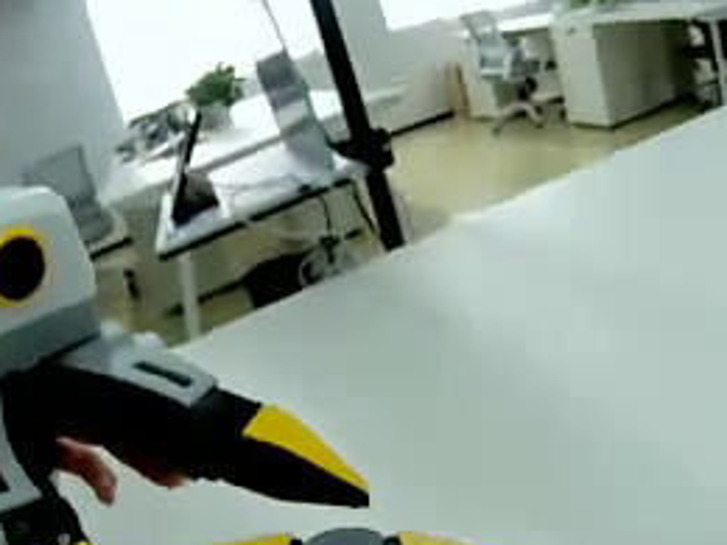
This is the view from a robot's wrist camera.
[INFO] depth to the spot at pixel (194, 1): 148.5 inches.
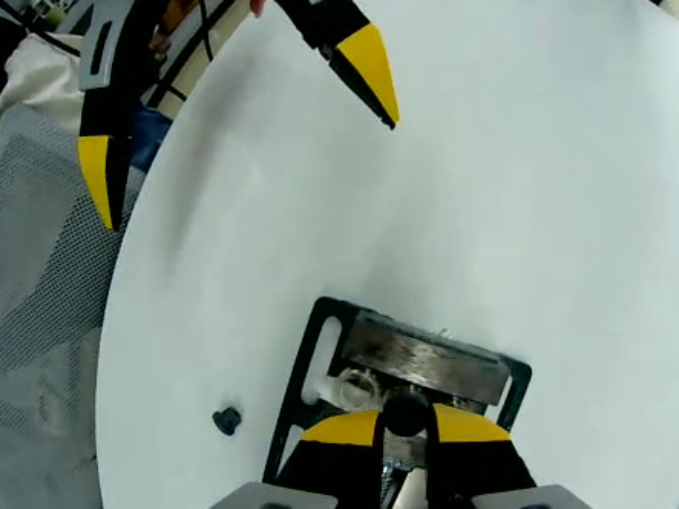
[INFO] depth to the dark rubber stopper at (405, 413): 4.5 inches.
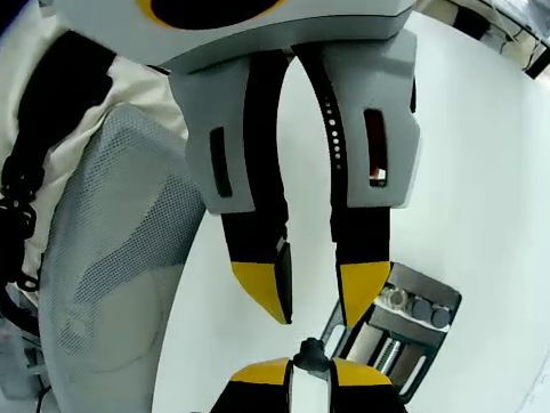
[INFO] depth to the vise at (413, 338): 6.8 inches.
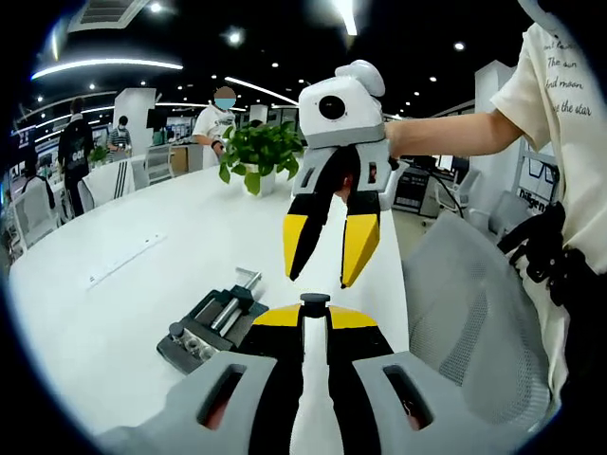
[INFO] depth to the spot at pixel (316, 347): 9.0 inches.
